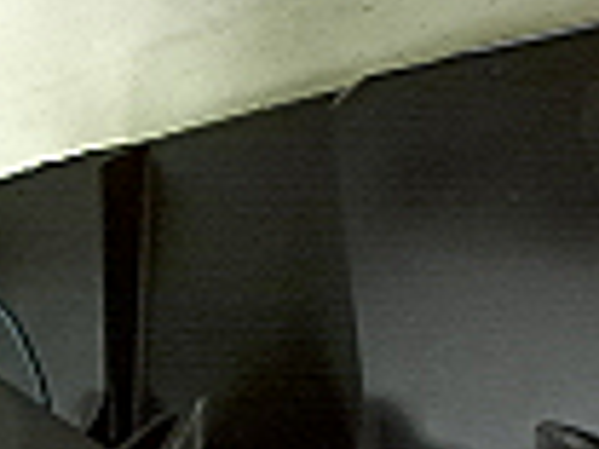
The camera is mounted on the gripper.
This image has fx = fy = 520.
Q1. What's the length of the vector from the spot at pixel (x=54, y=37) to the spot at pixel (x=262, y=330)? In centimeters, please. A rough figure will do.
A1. 63

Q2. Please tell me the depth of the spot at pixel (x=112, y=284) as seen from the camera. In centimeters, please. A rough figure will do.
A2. 39

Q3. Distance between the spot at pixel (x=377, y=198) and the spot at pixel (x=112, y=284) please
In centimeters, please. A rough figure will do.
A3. 22

